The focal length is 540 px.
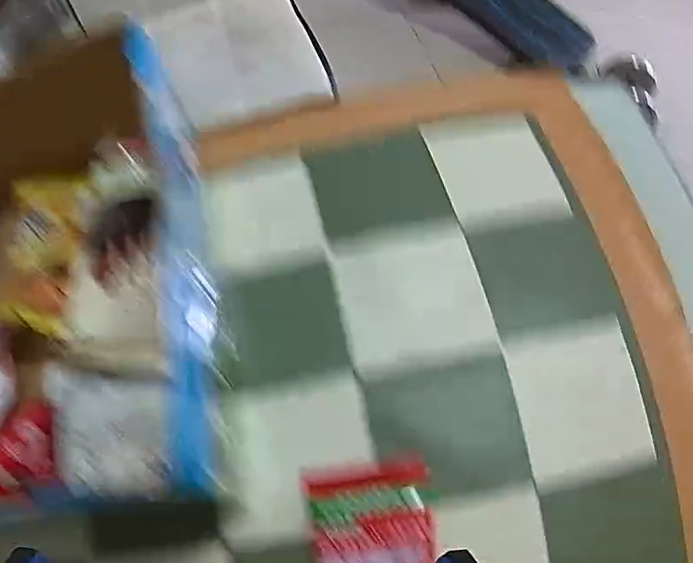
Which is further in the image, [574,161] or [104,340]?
[574,161]

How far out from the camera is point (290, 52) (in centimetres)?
93.9

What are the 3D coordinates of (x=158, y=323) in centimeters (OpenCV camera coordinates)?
(-9.9, 2.1, 27.2)

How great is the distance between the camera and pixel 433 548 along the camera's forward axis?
9.97 inches

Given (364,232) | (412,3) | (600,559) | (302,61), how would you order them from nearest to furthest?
1. (600,559)
2. (364,232)
3. (302,61)
4. (412,3)

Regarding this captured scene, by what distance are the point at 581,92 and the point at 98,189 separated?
372 mm

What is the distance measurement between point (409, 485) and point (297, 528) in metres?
0.065

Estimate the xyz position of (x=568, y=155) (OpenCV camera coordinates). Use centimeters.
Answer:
(16.4, -9.8, 36.7)

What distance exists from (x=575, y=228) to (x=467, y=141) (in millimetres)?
97

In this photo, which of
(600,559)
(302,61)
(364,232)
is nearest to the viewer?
(600,559)

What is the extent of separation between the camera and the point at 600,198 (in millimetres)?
348

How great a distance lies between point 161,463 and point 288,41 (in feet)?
2.936

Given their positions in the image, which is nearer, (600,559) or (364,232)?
(600,559)

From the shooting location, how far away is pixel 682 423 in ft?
0.902

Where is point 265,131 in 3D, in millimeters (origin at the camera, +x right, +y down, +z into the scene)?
(-56, -114, 392)

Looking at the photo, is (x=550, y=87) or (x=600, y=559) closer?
(x=600, y=559)

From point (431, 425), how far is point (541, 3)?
4.968 feet

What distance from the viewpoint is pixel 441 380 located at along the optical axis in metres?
0.299

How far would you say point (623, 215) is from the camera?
1.121ft

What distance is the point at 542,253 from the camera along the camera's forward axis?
0.333 m

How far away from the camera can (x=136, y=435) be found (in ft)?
0.846

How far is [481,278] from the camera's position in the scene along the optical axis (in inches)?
12.88

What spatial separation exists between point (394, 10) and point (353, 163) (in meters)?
1.571
